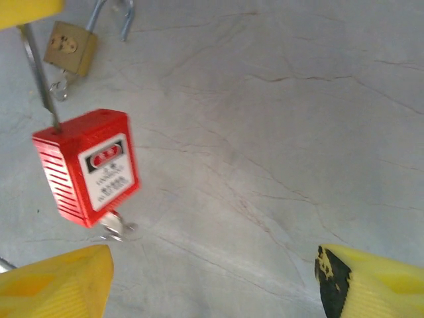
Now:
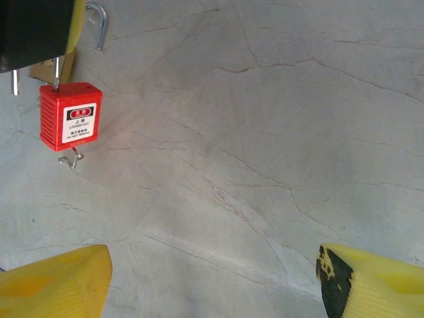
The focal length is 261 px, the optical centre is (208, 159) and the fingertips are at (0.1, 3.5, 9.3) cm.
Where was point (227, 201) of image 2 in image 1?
[249, 211]
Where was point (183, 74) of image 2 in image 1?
[212, 76]
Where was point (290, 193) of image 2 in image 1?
[315, 209]
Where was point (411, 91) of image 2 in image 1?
out of view
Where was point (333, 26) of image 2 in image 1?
[376, 45]
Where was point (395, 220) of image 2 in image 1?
[420, 246]
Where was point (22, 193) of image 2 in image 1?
[27, 182]
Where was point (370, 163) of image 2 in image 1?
[400, 187]
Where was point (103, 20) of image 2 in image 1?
[128, 10]
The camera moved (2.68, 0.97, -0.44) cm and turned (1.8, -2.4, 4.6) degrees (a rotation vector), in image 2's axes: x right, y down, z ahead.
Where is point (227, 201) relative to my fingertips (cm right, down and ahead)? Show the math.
Same point in image 1: (249, 211)
Lens distortion: small
Without the rotation = (249, 211) rotated by (-1.8, 2.4, -4.6) degrees = (265, 216)
Disparity in x = 265 - 227 = 38 px
Pixels from centre = 265 - 208 = 57 px
Depth = (focal length × move right - pixels from centre × move ahead) / disparity = (261 × 2.68 - 57 × (-0.44)) / 38 = (699.48 - (-25.08)) / 38 = 724.56 / 38 = 19.1 cm
Right of the camera = (x - centre x) × depth / focal length = (227 - 208) × 19.1 / 261 = 1.4 cm
Down from the camera = (y - centre y) × depth / focal length = (201 - 159) × 19.1 / 261 = 3.1 cm
Offset = (right, down, depth) - fingertips = (1.4, 3.1, 19.1) - (0.1, 3.5, 9.3) = (1.3, -0.4, 9.8) cm
Between the fingers? no
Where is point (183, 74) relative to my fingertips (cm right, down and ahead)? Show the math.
Same point in image 1: (212, 76)
Lens distortion: small
Without the rotation = (212, 76) rotated by (-1.8, 2.4, -4.6) degrees = (217, 84)
Disparity in x = 217 - 183 = 34 px
Pixels from centre = 217 - 208 = 9 px
Depth = (focal length × move right - pixels from centre × move ahead) / disparity = (261 × 2.68 - 9 × (-0.44)) / 34 = (699.48 - (-3.96)) / 34 = 703.44 / 34 = 20.7 cm
Right of the camera = (x - centre x) × depth / focal length = (183 - 208) × 20.7 / 261 = -2.0 cm
Down from the camera = (y - centre y) × depth / focal length = (74 - 159) × 20.7 / 261 = -6.7 cm
Offset = (right, down, depth) - fingertips = (-2.0, -6.7, 20.7) - (0.1, 3.5, 9.3) = (-2.1, -10.2, 11.4) cm
Between the fingers? no
